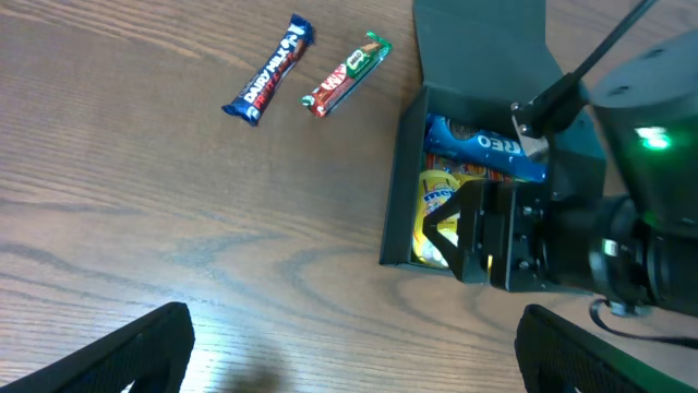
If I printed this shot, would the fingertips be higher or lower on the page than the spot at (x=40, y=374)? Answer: higher
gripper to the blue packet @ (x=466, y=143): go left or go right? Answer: right
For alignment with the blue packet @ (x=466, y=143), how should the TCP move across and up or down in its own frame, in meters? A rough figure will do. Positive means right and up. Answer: (0.13, -0.05)
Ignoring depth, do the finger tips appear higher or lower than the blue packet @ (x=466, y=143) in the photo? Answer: lower
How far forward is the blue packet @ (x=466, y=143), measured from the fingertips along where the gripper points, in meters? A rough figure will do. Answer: 0.30
